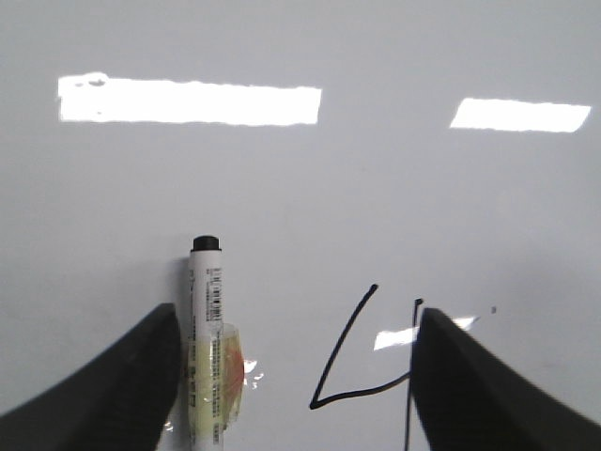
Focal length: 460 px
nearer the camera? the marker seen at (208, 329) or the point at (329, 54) marker seen at (208, 329)
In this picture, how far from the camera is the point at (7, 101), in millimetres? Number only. 221
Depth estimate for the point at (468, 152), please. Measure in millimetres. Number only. 355
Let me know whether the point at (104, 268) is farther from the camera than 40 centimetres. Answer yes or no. No
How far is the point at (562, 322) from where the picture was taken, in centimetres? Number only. 37.5
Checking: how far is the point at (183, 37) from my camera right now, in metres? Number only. 0.263
